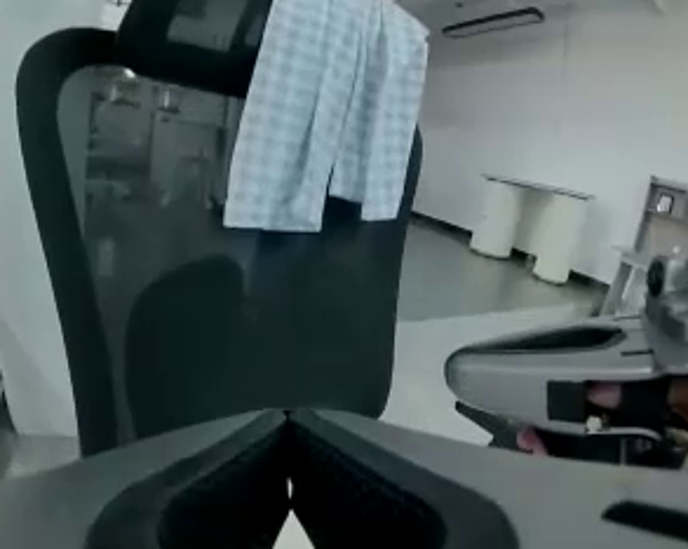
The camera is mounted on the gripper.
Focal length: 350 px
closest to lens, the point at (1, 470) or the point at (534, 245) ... The point at (1, 470).
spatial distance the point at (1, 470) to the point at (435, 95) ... 4599 millimetres.
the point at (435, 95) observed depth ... 3842 millimetres.
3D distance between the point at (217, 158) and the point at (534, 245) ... 3342 millimetres.
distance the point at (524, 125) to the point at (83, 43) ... 3606 millimetres.
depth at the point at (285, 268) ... 405 millimetres.
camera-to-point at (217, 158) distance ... 336 millimetres.
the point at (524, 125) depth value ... 3046 millimetres.
